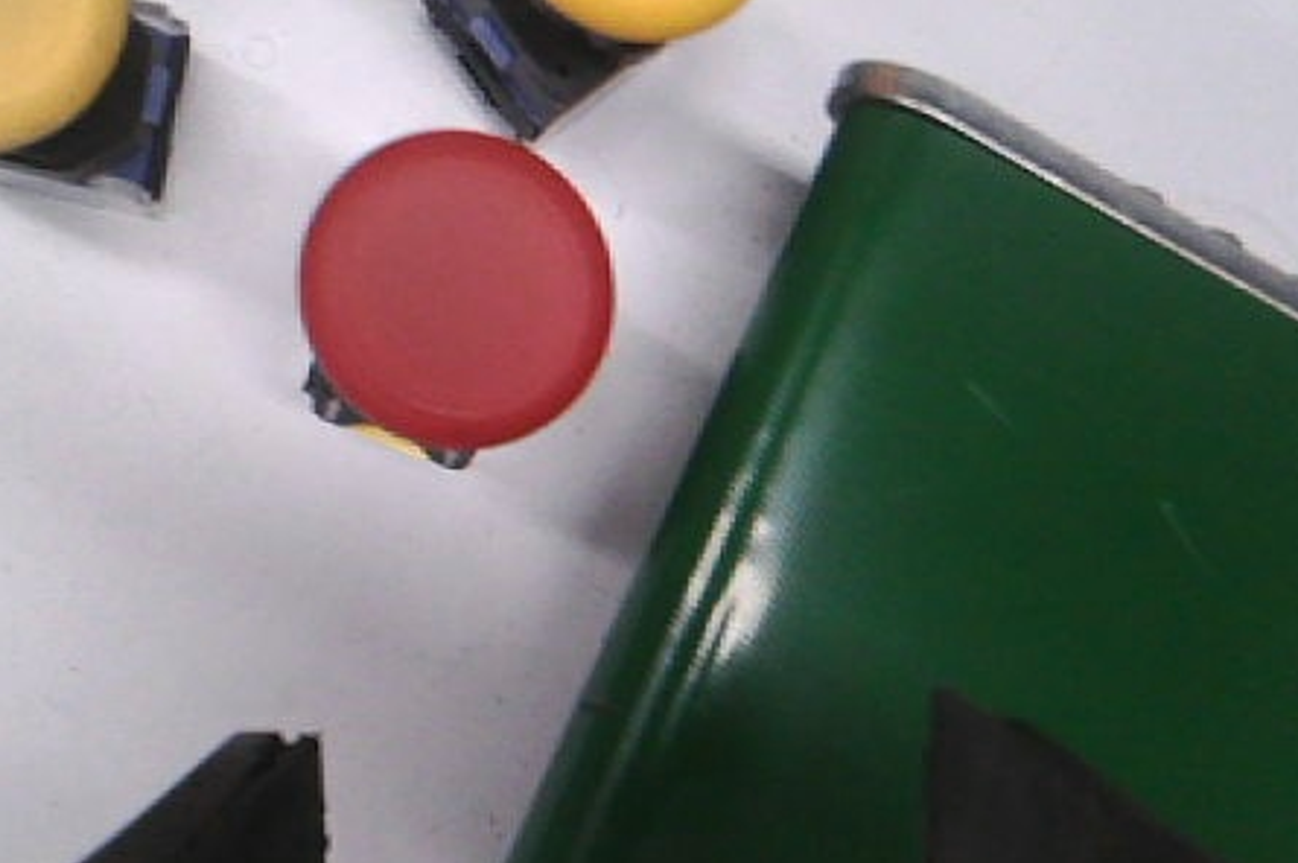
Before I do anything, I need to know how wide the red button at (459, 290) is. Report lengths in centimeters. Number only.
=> 3.8
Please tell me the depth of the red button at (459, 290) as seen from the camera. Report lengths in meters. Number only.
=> 0.173
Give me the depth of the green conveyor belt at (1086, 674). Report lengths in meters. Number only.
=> 0.199
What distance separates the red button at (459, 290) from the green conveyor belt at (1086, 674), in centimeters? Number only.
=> 10.1
